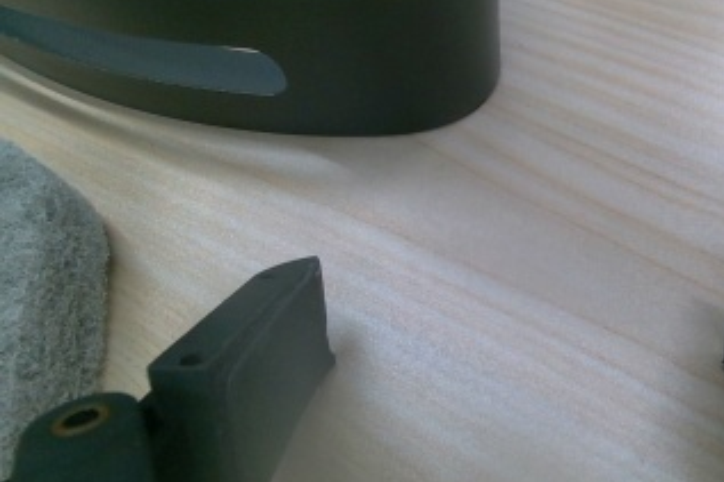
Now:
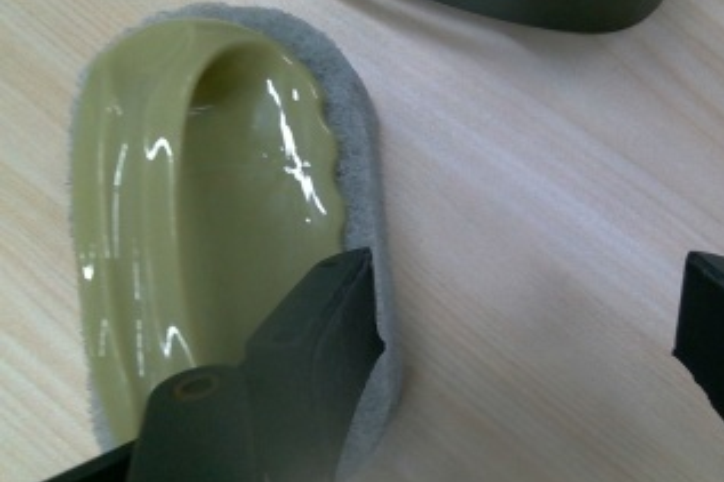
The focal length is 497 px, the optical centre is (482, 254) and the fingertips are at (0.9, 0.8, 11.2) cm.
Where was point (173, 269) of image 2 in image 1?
out of view
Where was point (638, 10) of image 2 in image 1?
[452, 96]
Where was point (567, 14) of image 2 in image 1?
[368, 114]
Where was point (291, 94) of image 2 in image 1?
out of view
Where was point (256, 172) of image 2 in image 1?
out of view
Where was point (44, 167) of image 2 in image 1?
out of view
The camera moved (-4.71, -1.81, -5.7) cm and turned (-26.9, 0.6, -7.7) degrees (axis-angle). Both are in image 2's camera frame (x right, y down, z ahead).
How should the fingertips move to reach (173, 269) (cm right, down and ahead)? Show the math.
Match in image 1: out of view, so can't triangulate
Estimated depth ≈ 10.0 cm
Right of the camera = (x − centre x) × depth ÷ focal length = (173 − 482) × 10.0 ÷ 497 = -6.2 cm
Down from the camera = (y − centre y) × depth ÷ focal length = (269 − 254) × 10.0 ÷ 497 = 0.3 cm
Offset = (right, down, depth) − fingertips = (-6.2, 0.3, 10.0) − (0.9, 0.8, 11.2) = (-7.1, -0.5, -1.2) cm
If I closed now, would that point be between the fingertips? no
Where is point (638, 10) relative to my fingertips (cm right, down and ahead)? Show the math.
Match in image 1: (452, 96)
Lens distortion: small
Without the rotation = (452, 96) rotated by (26.9, -0.6, 7.7) degrees = (484, -239)
Disparity in y = -239 − 10 = -249 px
Pixels from centre = -239 − 254 = -493 px
Depth = (focal length × move down − pixels from centre × move ahead) ÷ disparity = (497 × (-1.81) − (-493) × (-5.7)) ÷ (-249) = (-899.57 − 2810.1) ÷ (-249) = -3709.67 ÷ (-249) = 14.9 cm
Right of the camera = (x − centre x) × depth ÷ focal length = (638 − 482) × 14.9 ÷ 497 = 4.7 cm
Down from the camera = (y − centre y) × depth ÷ focal length = (10 − 254) × 14.9 ÷ 497 = -7.3 cm
Offset = (right, down, depth) − fingertips = (4.7, -7.3, 14.9) − (0.9, 0.8, 11.2) = (3.8, -8.1, 3.7) cm
If I closed now, would that point be between the fingertips? no
